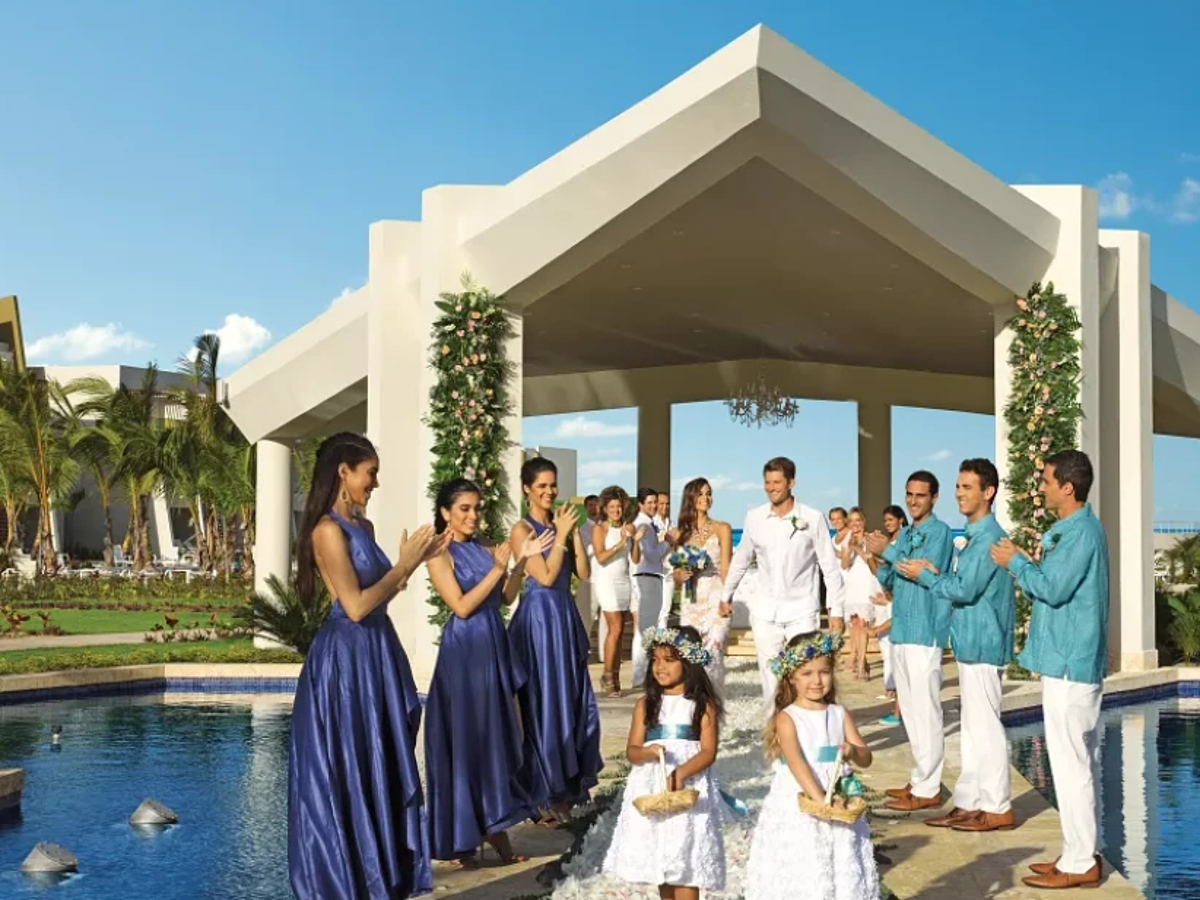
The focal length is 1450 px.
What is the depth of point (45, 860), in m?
6.33
